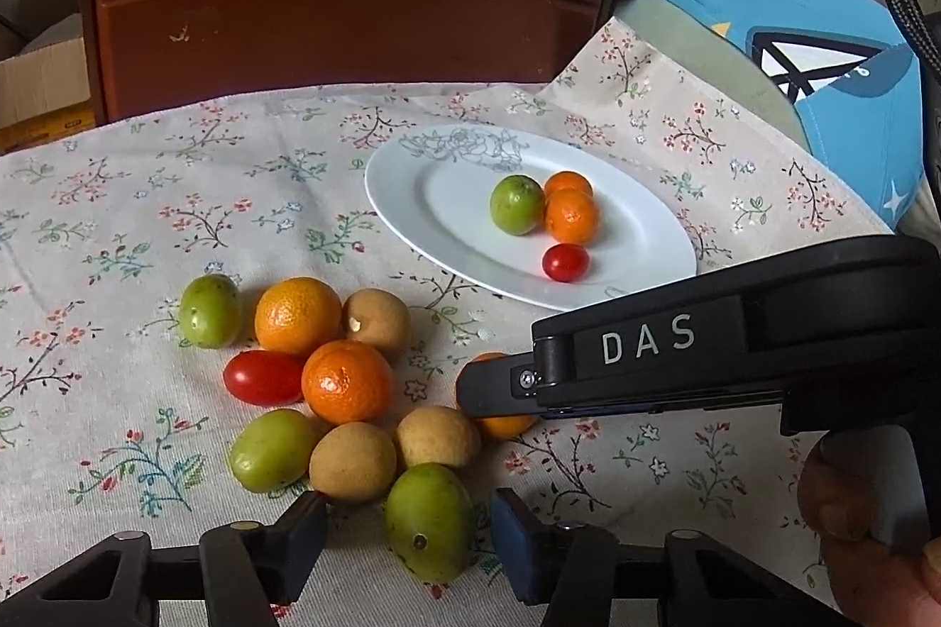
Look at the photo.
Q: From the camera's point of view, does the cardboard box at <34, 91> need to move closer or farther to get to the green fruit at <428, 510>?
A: closer
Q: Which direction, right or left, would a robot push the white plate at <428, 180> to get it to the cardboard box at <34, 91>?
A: left
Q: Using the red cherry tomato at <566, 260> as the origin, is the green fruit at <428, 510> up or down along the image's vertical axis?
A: down
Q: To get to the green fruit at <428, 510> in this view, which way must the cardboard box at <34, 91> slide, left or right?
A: right
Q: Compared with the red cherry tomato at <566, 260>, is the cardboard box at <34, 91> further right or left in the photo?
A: left
